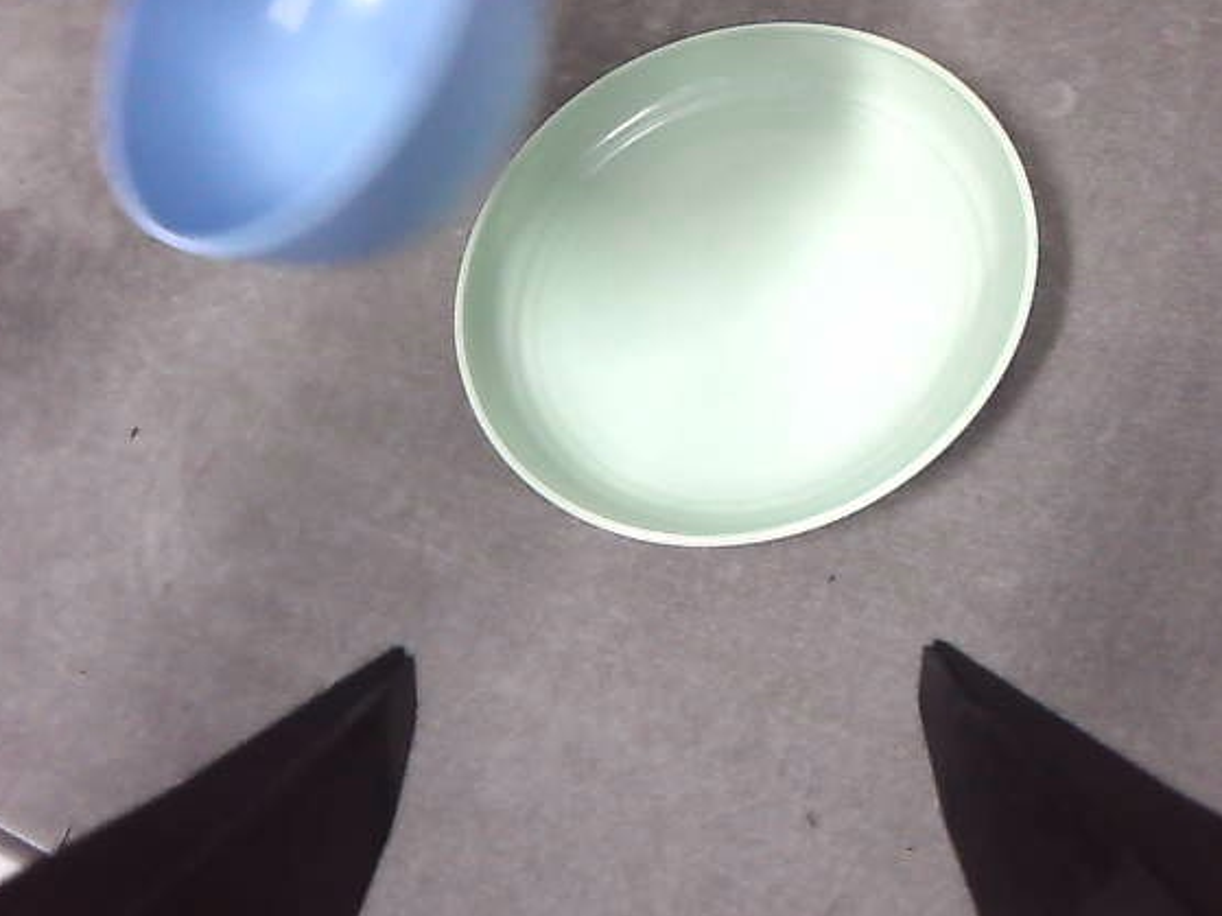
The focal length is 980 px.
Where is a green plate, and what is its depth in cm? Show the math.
Pixel: (748, 280)
Opposite edges: (478, 419), (1015, 150)
Span in pixels = √((1015 - 478)² + (419 - 150)²) = 601 px
Physical span ≈ 19.7 cm
Distance = focal length · physical span / span in pixels = 980 · 19.7 / 601 = 32.1 cm
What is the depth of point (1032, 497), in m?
0.302
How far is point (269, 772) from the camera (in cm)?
9.0
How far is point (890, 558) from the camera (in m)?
0.308
